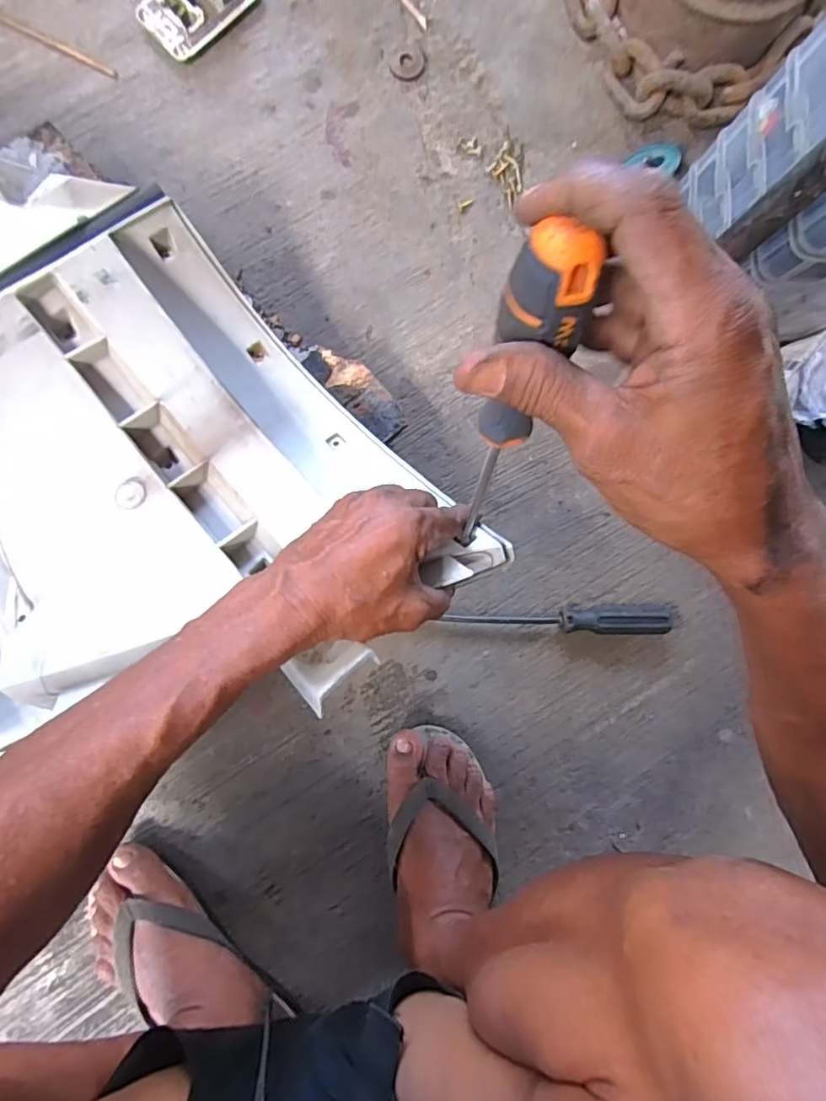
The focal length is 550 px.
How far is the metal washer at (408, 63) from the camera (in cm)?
54.2
